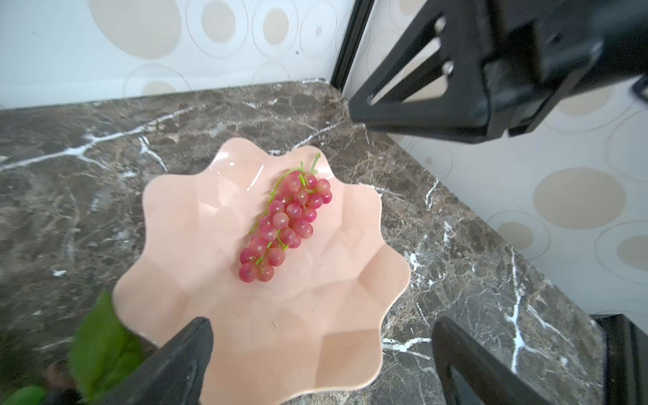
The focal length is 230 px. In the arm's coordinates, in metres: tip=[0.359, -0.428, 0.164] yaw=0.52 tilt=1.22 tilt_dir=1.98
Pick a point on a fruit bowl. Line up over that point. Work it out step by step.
Fruit bowl: pixel (295, 326)
Going straight down, the gripper lands at: (277, 372)
Offset right in the image ~ 0.016 m
Offset up in the image ~ 0.037 m
Image right, in the arm's axes = (cos(yaw), sin(yaw)) = (cos(0.52), sin(0.52)) = (0.868, 0.497)
Image up, in the arm's axes = (-sin(yaw), cos(yaw)) = (-0.497, 0.868)
Move = offset right * image right + offset up * image up = 0.016 * (0.868, 0.497) + 0.037 * (-0.497, 0.868) = (-0.005, 0.040) m
Target = tip + move = (0.359, -0.428) + (-0.005, 0.040) = (0.354, -0.388) m
Length of the move = sqrt((-0.005)**2 + 0.040**2) = 0.040 m
Lined up to begin with (within 0.02 m)? 0.040 >= 0.02, so no
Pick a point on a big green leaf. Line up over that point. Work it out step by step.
Big green leaf: pixel (106, 356)
Going straight down, the gripper lands at: (277, 372)
Offset right in the image ~ -0.100 m
Offset up in the image ~ 0.001 m
Image right, in the arm's axes = (cos(yaw), sin(yaw)) = (cos(0.52), sin(0.52)) = (0.868, 0.497)
Image up, in the arm's axes = (-sin(yaw), cos(yaw)) = (-0.497, 0.868)
Move = offset right * image right + offset up * image up = -0.100 * (0.868, 0.497) + 0.001 * (-0.497, 0.868) = (-0.087, -0.049) m
Target = tip + move = (0.359, -0.428) + (-0.087, -0.049) = (0.272, -0.477) m
Length of the move = sqrt((-0.087)**2 + (-0.049)**2) = 0.100 m
Lined up to begin with (within 0.02 m)? 0.100 >= 0.02, so no
